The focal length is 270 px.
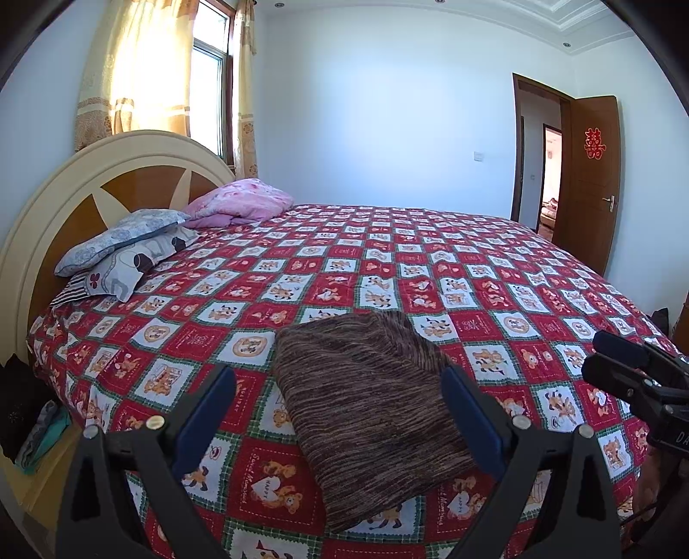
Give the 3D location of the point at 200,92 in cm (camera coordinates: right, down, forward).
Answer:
(-90.1, -132.2, 117.8)

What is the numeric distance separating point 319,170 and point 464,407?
2.321 m

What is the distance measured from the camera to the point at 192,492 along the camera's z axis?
164 millimetres

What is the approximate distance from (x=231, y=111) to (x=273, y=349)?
1.901 metres

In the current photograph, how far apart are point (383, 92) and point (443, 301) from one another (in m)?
2.199

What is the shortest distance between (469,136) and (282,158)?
171.6 cm

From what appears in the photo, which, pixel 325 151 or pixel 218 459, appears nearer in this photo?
pixel 218 459

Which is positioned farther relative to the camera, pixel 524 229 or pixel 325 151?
pixel 325 151

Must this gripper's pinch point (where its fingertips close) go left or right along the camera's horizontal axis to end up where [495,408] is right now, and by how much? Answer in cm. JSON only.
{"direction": "right", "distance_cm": 5.6}

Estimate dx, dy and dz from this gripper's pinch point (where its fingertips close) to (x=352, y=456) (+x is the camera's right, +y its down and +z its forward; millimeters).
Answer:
(13, 100, 55)

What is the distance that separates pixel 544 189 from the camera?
3035mm

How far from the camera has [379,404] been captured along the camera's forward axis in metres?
0.231

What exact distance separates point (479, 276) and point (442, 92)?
216.5 cm

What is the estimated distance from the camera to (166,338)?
1.184 ft

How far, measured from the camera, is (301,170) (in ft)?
6.962

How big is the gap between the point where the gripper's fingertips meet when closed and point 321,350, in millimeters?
165

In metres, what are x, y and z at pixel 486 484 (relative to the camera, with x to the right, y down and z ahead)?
(0.146, 0.187, 0.174)

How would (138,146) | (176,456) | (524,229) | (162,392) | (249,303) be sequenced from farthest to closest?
1. (524,229)
2. (138,146)
3. (249,303)
4. (162,392)
5. (176,456)

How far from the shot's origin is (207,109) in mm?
1322

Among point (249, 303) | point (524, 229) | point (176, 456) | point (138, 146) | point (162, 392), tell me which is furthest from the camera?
point (524, 229)

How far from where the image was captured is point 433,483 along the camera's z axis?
0.546 feet

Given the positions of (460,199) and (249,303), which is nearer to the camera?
(249,303)

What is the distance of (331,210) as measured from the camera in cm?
139.2

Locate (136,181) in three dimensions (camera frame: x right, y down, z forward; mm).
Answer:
(-864, -479, 814)

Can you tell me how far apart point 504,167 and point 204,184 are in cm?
250.6

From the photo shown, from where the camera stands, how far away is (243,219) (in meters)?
1.123

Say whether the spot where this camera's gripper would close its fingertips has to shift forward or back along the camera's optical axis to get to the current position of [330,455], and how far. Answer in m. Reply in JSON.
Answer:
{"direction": "forward", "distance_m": 0.056}
